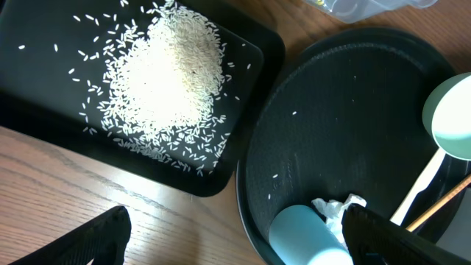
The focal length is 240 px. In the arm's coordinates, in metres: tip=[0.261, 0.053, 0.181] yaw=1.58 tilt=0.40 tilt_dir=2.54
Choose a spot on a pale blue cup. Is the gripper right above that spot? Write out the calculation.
Pale blue cup: at (305, 244)
Going straight down, the gripper lands at: (197, 141)
Offset right in the picture: about 0.108 m
Offset up in the picture: about -0.105 m
Picture right, in the arm's axes = (cos(yaw), sin(yaw)) = (cos(1.58), sin(1.58)) = (-0.009, 1.000)
Picture up, in the arm's axes = (-sin(yaw), cos(yaw)) = (-1.000, -0.009)
Move = offset right * picture right + offset up * picture up = 0.108 * (-0.009, 1.000) + (-0.105) * (-1.000, -0.009) = (0.104, 0.109) m
New position = tip + move = (0.261, 0.053) + (0.104, 0.109) = (0.365, 0.162) m
Length of the move = sqrt(0.104^2 + 0.109^2) = 0.151 m
Lined up (within 0.02 m)? 0.151 >= 0.02, so no
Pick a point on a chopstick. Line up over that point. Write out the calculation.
Chopstick: at (460, 186)
Going straight down, the gripper lands at: (197, 141)
Offset right in the picture: about 0.389 m
Offset up in the picture: about -0.078 m
Picture right, in the arm's axes = (cos(yaw), sin(yaw)) = (cos(1.58), sin(1.58)) = (-0.009, 1.000)
Picture up, in the arm's axes = (-sin(yaw), cos(yaw)) = (-1.000, -0.009)
Move = offset right * picture right + offset up * picture up = 0.389 * (-0.009, 1.000) + (-0.078) * (-1.000, -0.009) = (0.074, 0.390) m
New position = tip + move = (0.261, 0.053) + (0.074, 0.390) = (0.335, 0.443) m
Length of the move = sqrt(0.074^2 + 0.390^2) = 0.397 m
Already lined up (within 0.02 m)? 0.397 >= 0.02, so no
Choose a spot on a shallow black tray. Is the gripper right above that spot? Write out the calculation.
Shallow black tray: at (41, 99)
Going straight down, the gripper lands at: (197, 141)
Offset right in the picture: about -0.155 m
Offset up in the picture: about 0.045 m
Picture right, in the arm's axes = (cos(yaw), sin(yaw)) = (cos(1.58), sin(1.58)) = (-0.009, 1.000)
Picture up, in the arm's axes = (-sin(yaw), cos(yaw)) = (-1.000, -0.009)
Move = offset right * picture right + offset up * picture up = -0.155 * (-0.009, 1.000) + 0.045 * (-1.000, -0.009) = (-0.044, -0.155) m
New position = tip + move = (0.261, 0.053) + (-0.044, -0.155) = (0.217, -0.102) m
Length of the move = sqrt((-0.044)^2 + (-0.155)^2) = 0.161 m
Lined up (within 0.02 m)? 0.161 >= 0.02, so no
